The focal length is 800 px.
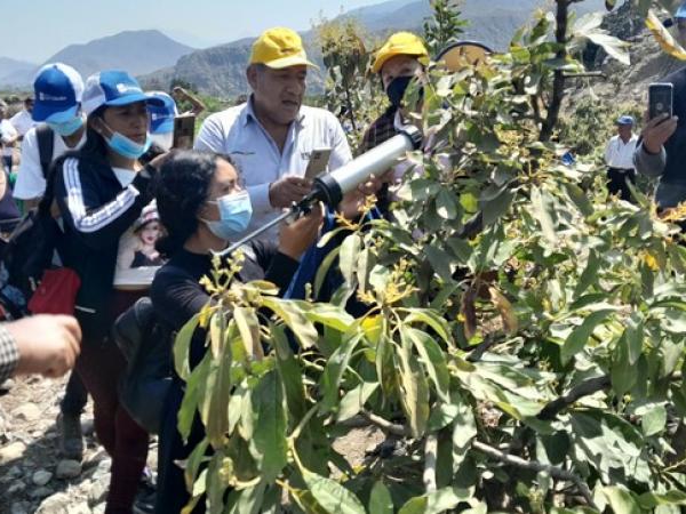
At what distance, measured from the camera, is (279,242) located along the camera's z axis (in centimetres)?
236

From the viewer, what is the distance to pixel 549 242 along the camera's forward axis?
1.86 meters

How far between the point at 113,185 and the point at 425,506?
1964 millimetres

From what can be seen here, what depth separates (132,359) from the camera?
244 centimetres

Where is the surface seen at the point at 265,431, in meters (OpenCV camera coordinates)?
(-0.14, 0.31, 1.42)

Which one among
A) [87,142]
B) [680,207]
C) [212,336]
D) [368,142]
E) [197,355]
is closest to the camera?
[212,336]

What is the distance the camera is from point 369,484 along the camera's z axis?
5.42ft

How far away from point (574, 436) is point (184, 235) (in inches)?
52.8

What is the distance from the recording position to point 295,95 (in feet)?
10.2

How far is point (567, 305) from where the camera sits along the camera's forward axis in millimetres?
1729

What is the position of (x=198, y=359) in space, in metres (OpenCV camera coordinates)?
(-0.40, 0.28, 2.20)

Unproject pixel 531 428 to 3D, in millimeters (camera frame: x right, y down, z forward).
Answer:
(404, 370, 1735)

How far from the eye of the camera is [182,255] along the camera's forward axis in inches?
94.8

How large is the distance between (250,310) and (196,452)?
363mm

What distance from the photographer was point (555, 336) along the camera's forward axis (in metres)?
1.77

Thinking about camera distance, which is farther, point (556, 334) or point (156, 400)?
point (156, 400)

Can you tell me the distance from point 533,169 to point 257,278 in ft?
3.20

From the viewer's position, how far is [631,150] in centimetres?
766

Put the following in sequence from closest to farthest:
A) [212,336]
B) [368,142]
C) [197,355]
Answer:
[212,336] → [197,355] → [368,142]

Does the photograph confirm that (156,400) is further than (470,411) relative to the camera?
Yes

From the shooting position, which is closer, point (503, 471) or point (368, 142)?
point (503, 471)

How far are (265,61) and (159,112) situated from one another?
39.1 inches

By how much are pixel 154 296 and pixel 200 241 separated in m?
0.24
